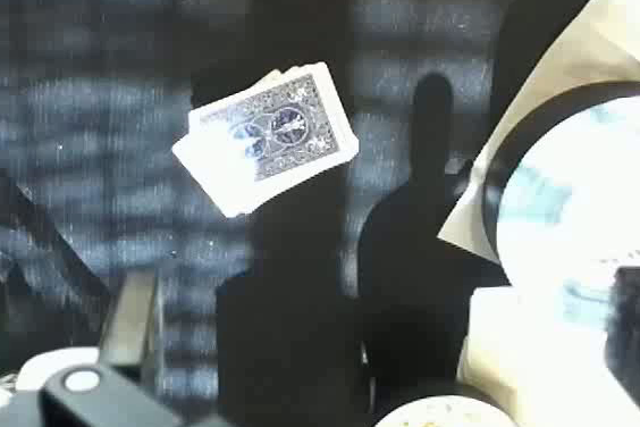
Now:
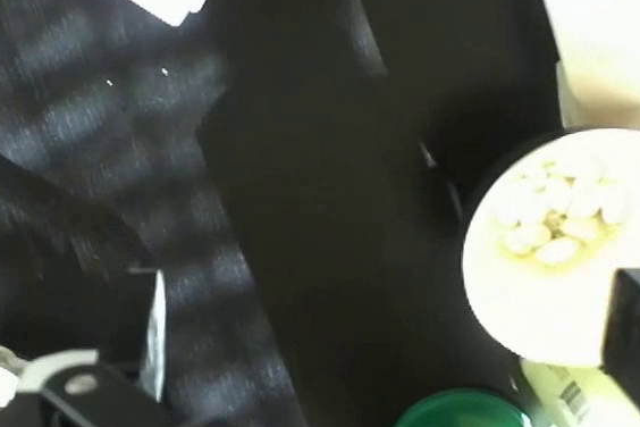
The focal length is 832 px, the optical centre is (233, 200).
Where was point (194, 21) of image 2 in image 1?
[243, 219]
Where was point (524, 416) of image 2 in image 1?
out of view
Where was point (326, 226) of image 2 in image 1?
[280, 376]
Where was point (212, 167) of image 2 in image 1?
[218, 314]
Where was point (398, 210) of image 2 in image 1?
[332, 382]
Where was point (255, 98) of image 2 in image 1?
[264, 280]
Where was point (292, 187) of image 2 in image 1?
[266, 344]
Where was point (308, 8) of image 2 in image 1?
[320, 238]
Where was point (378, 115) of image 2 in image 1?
[341, 319]
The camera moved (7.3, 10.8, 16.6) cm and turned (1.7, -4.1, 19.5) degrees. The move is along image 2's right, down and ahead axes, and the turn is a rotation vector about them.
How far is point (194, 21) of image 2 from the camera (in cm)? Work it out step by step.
Match in image 1: (243, 219)
Lens distortion: small
With the camera's turn undone = (243, 219) rotated by (-1.7, 4.1, -19.5) degrees = (312, 229)
Shift in y = 229 − 21 = 208 px
Pixels from centre = 229 − 200 = 29 px
Depth = (focal length × move down − pixels from centre × move ahead) / shift = (832 × 10.8 − 29 × 16.6) / 208 = (8985.6 − 481.4) / 208 = 8504.2 / 208 = 40.9 cm
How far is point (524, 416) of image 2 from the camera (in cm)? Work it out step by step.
Match in image 1: out of view, so can't triangulate
Depth by eye ≈ 46.8 cm
